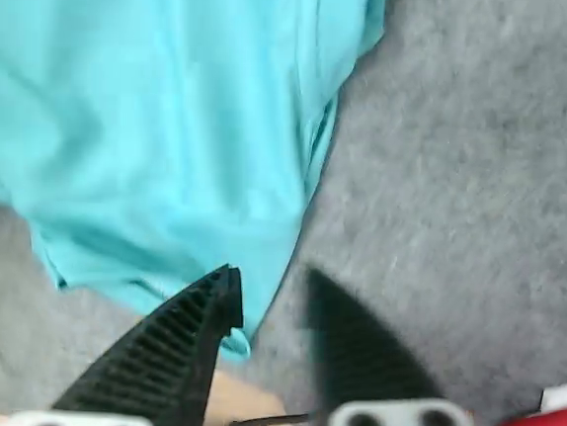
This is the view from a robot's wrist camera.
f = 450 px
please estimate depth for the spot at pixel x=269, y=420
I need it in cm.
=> Depth: 25.6 cm.
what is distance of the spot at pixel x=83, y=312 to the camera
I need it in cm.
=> Roughly 23.3 cm.
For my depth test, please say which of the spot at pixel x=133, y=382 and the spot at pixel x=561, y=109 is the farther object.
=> Probably the spot at pixel x=561, y=109.
